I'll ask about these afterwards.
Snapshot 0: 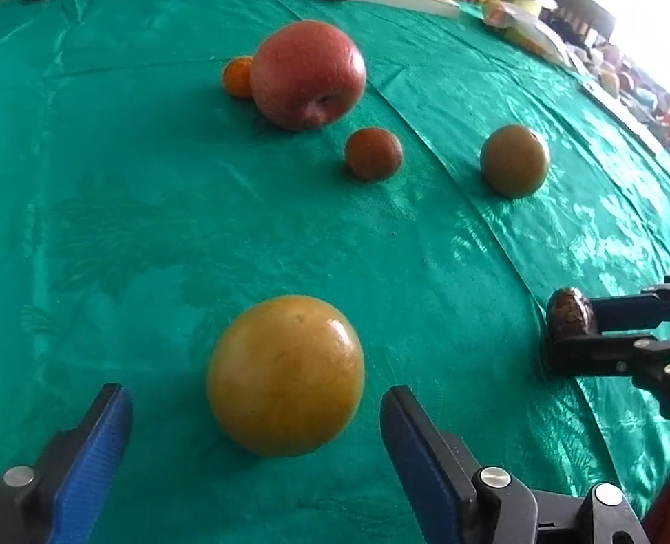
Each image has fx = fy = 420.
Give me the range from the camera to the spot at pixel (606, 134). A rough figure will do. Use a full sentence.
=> The camera depth at the spot at pixel (606, 134) is 45 cm.
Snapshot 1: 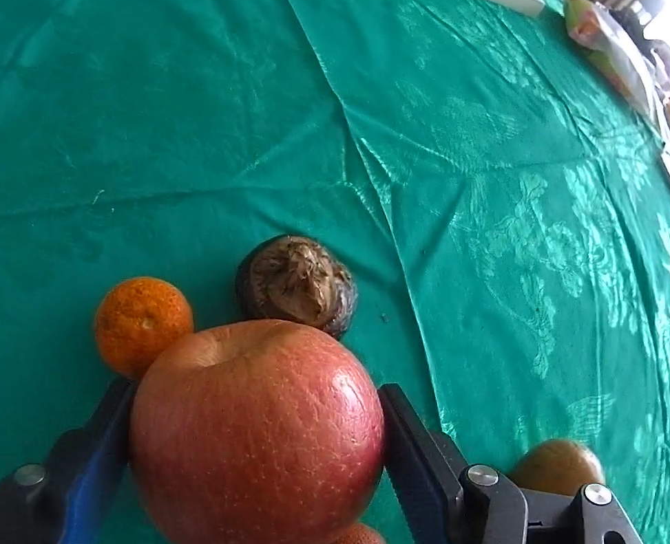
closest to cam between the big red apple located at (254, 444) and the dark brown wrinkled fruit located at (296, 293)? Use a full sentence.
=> In this photo, of the big red apple located at (254, 444) and the dark brown wrinkled fruit located at (296, 293), the one closer to the camera is the big red apple.
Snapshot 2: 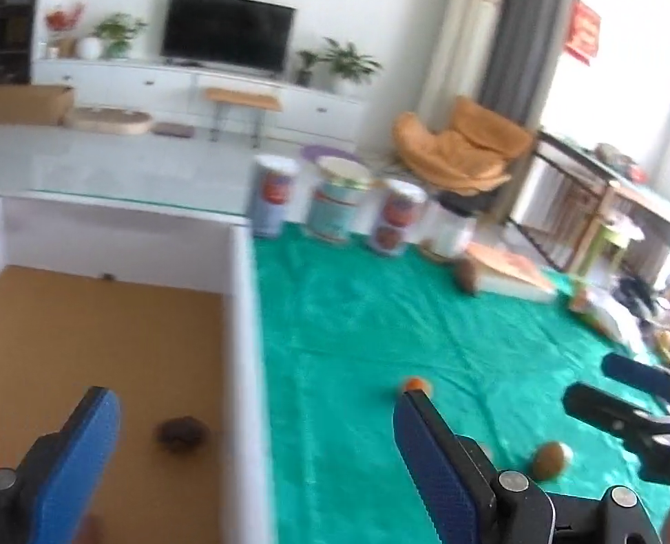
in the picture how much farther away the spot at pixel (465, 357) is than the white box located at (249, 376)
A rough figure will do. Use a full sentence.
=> The camera's distance to the spot at pixel (465, 357) is greater than its distance to the white box located at (249, 376) by 27 cm.
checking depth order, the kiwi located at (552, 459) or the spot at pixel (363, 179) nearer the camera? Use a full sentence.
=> Between the spot at pixel (363, 179) and the kiwi located at (552, 459), the nearer to the camera turns out to be the kiwi located at (552, 459).
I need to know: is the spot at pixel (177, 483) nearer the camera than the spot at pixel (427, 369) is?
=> yep
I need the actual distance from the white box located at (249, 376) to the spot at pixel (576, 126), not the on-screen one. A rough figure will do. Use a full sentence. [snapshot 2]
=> The actual distance between the white box located at (249, 376) and the spot at pixel (576, 126) is close to 306 cm.
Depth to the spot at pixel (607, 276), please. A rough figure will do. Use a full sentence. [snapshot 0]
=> The distance between the lens and the spot at pixel (607, 276) is 26 cm.
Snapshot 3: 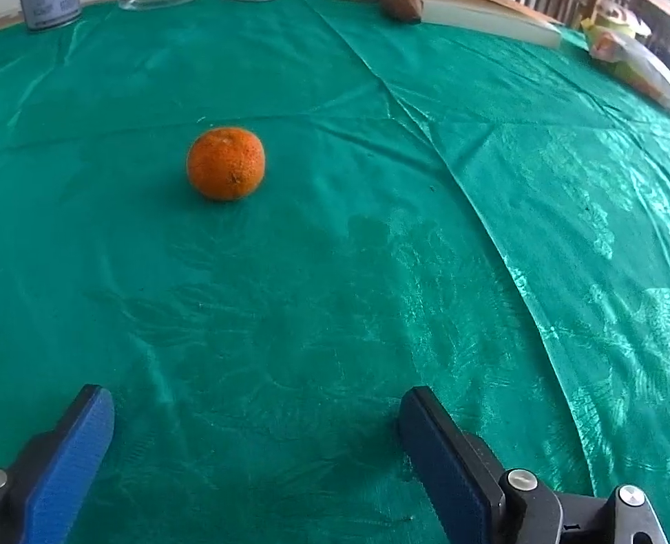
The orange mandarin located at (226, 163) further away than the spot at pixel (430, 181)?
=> nope
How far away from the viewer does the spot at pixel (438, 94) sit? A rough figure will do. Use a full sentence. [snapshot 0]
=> The picture puts the spot at pixel (438, 94) at a depth of 34 cm.
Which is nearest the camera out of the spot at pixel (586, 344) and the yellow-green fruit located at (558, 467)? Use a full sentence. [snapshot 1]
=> Of the spot at pixel (586, 344) and the yellow-green fruit located at (558, 467), nearest the camera position is the yellow-green fruit located at (558, 467).
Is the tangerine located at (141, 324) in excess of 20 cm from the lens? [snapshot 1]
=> nope
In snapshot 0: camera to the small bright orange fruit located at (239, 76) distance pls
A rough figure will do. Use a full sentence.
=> From where the picture was taken, the small bright orange fruit located at (239, 76) is about 24 cm away.
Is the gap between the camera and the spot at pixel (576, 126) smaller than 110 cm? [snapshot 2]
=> nope
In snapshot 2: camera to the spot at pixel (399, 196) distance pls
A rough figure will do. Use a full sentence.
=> Relative to the camera, the spot at pixel (399, 196) sits at a depth of 66 cm.
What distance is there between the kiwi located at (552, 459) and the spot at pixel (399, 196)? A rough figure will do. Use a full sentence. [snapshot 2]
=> Measured point to point, the kiwi located at (552, 459) and the spot at pixel (399, 196) are 44 cm apart.
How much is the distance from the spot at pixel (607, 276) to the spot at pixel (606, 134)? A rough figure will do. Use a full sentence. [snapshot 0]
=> Measured in 3D, the distance from the spot at pixel (607, 276) to the spot at pixel (606, 134) is 31 cm.
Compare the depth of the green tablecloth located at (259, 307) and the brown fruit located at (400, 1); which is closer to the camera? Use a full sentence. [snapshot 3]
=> Looking at the green tablecloth located at (259, 307) and the brown fruit located at (400, 1), the camera sits closer to the green tablecloth.
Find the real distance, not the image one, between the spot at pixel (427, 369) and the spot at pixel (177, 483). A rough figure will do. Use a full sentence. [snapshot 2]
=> Going straight from the spot at pixel (427, 369) to the spot at pixel (177, 483) covers 32 cm.
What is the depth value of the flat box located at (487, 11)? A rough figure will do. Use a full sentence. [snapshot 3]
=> Looking through the camera, the flat box located at (487, 11) is about 38 cm away.
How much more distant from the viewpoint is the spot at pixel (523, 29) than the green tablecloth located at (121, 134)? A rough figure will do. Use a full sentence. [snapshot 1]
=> Along the viewing axis, the spot at pixel (523, 29) lies beyond the green tablecloth located at (121, 134) by 19 cm.
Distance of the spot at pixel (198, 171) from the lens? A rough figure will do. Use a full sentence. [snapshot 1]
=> The z-distance from the camera to the spot at pixel (198, 171) is 16 cm.
